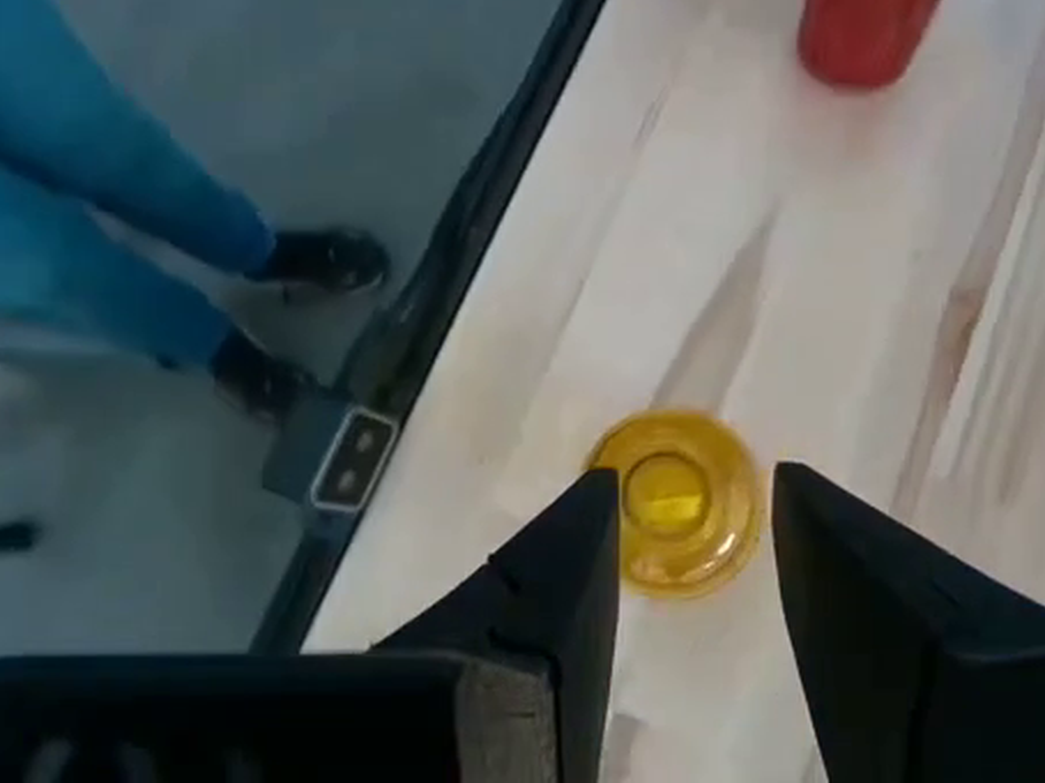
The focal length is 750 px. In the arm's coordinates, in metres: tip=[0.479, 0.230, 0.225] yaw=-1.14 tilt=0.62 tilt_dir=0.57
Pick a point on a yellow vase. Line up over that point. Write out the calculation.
Yellow vase: pixel (668, 500)
Where the gripper would land: (701, 528)
Error right in the image ~ -0.009 m
Error up in the image ~ 0.007 m
Image right, in the arm's axes = (cos(yaw), sin(yaw)) = (cos(-1.14), sin(-1.14)) = (0.418, -0.909)
Image up, in the arm's axes = (-sin(yaw), cos(yaw)) = (0.909, 0.418)
Move = error right * image right + error up * image up = -0.009 * (0.418, -0.909) + 0.007 * (0.909, 0.418) = (0.003, 0.011) m
New position = tip + move = (0.479, 0.230) + (0.003, 0.011) = (0.482, 0.241) m
Distance to move = sqrt(0.003**2 + 0.011**2) = 0.011 m
Lined up before the move (within 0.02 m)? 0.011 < 0.02, so yes
